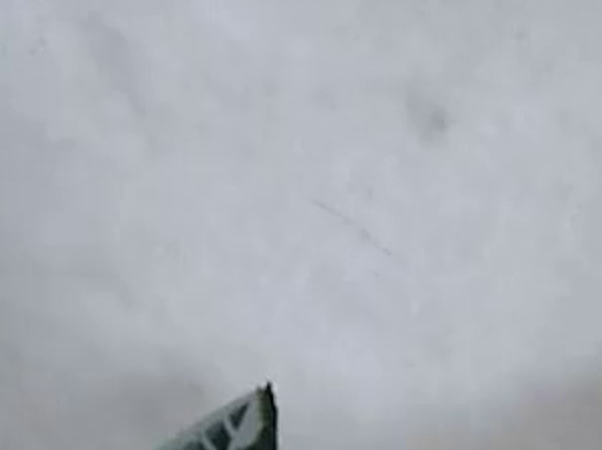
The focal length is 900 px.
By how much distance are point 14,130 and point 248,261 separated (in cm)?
6.3

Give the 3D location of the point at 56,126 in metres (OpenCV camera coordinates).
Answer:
(-0.053, -0.021, 0.199)

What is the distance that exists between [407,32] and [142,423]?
3.65 inches

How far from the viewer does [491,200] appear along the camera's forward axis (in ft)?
0.55

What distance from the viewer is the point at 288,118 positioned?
18.1cm

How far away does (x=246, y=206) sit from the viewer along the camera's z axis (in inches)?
7.13

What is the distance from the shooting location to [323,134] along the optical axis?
17.8cm

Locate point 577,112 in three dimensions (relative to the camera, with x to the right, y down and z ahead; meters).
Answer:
(0.051, -0.021, 0.165)

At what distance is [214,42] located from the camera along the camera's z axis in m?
0.19

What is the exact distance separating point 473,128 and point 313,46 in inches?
1.44

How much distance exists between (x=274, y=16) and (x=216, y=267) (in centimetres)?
5.2

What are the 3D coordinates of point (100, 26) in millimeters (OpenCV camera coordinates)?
(-43, -42, 199)

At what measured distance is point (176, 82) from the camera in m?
0.19

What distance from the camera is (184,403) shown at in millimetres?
177

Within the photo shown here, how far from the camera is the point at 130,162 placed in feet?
0.63

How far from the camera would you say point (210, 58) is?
189 millimetres

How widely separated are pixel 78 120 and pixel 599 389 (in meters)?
0.12

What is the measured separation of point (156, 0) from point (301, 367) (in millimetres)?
84
